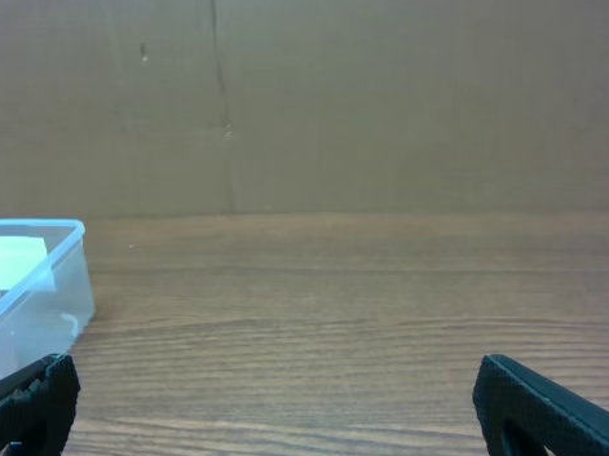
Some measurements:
What's the camera's distance to the surface at (126, 346)?
Looks like 37.2 cm.
Could you estimate how far the surface at (591, 204) is from the camera?
The camera is 62.3 cm from the surface at (591, 204).
Farther one, the surface at (327, 40) or the surface at (316, 178)?
The surface at (316, 178) is the farther one.
